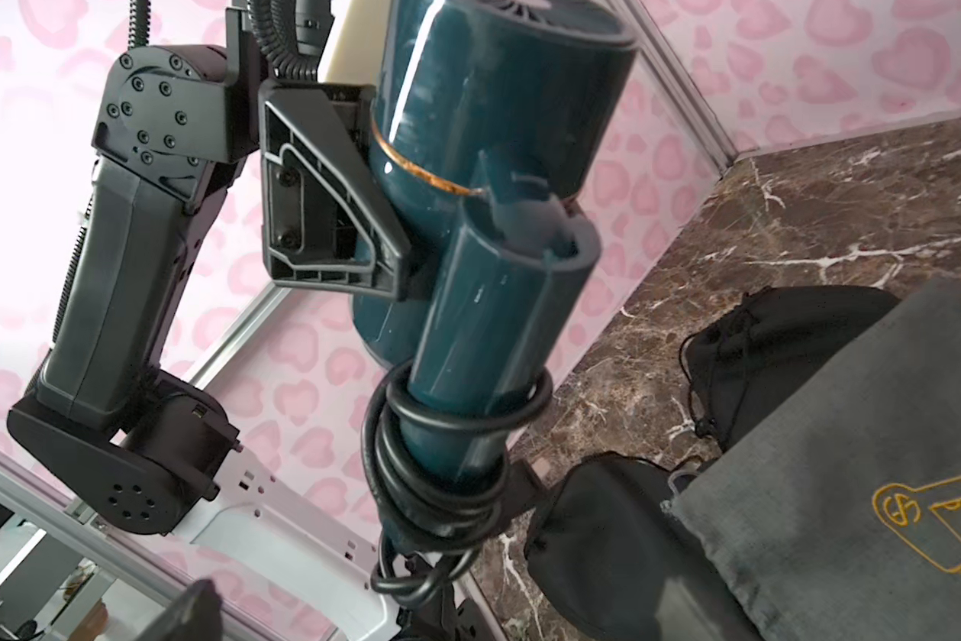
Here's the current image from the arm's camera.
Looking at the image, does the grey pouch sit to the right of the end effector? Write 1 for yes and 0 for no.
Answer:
1
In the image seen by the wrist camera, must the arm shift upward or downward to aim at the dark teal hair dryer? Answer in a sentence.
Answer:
To point straight at the dark teal hair dryer, the robot's hand shifts in its camera picture up.
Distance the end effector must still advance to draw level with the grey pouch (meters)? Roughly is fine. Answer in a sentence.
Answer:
Measured along the approach axis, the fingertips are short of the grey pouch by 0.16 meters.
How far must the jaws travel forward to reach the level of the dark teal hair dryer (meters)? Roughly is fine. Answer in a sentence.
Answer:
The forward distance from the fingertips along the gripper's pointing direction to the dark teal hair dryer is 0.04 meters.
